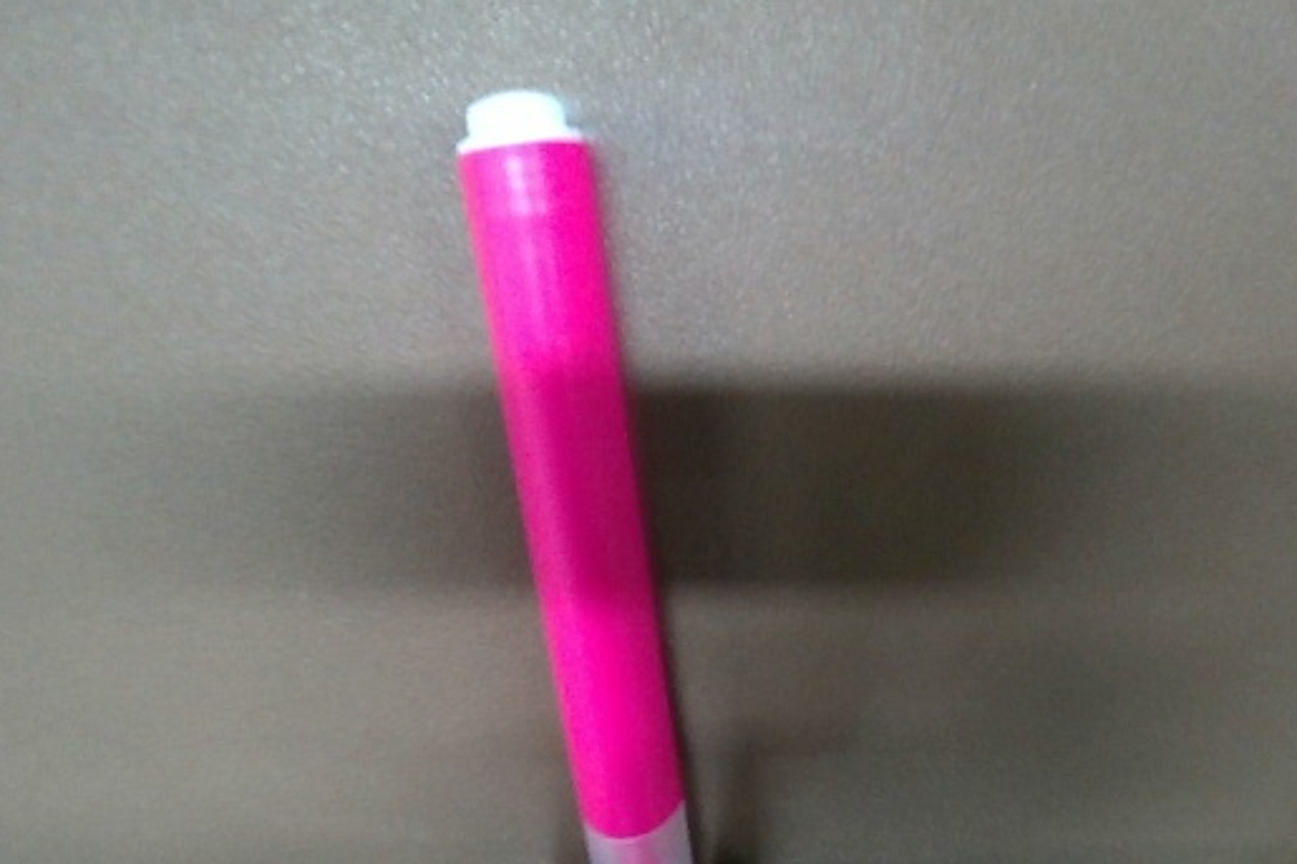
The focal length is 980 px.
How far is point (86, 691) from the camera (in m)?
0.143
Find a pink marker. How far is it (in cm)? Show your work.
Position in the image: (575, 482)
Endpoints: (532, 569), (652, 549)
Size in the image = sqrt((652 - 532)**2 + (569 - 549)**2) = 122 px
True size ~ 1.6 cm
Distance from the camera = focal length * true size / size in the image = 980 * 1.6 / 122 = 12.9 cm
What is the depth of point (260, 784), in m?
0.148
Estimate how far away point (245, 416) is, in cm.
13.2
